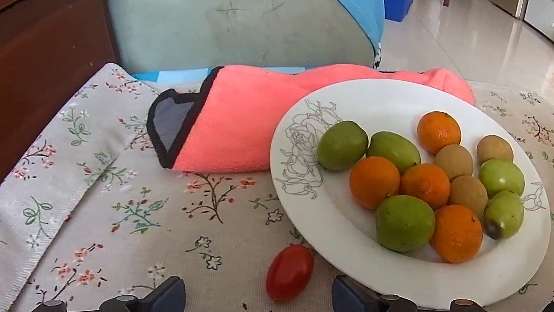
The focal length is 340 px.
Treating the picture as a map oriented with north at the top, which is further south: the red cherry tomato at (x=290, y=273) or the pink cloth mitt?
the red cherry tomato

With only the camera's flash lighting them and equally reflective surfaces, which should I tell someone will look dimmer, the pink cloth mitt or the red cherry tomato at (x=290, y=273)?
the pink cloth mitt

